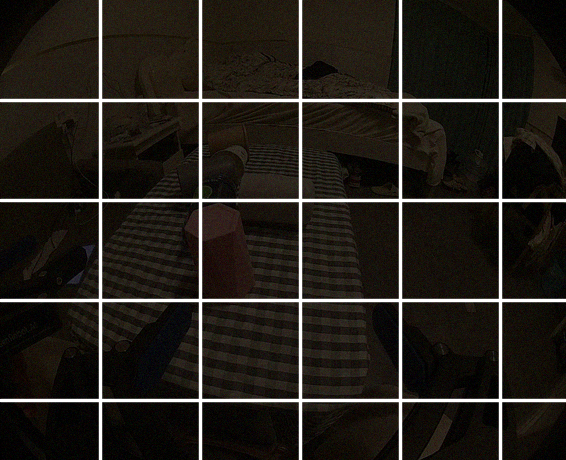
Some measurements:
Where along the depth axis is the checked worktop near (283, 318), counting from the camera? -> 221 millimeters
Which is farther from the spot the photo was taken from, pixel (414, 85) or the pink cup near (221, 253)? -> Pixel (414, 85)
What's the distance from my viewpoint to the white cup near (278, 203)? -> 291 millimeters
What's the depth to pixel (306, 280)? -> 259 millimeters
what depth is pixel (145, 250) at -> 276 millimeters
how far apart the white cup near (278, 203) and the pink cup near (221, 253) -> 131 millimeters
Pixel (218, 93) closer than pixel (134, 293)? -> No
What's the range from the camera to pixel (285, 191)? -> 289 millimeters
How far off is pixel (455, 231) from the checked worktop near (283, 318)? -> 1538 millimeters
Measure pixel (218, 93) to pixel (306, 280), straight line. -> 1404 millimeters
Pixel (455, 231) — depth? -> 1168 millimeters
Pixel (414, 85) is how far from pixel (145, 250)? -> 3156 millimeters
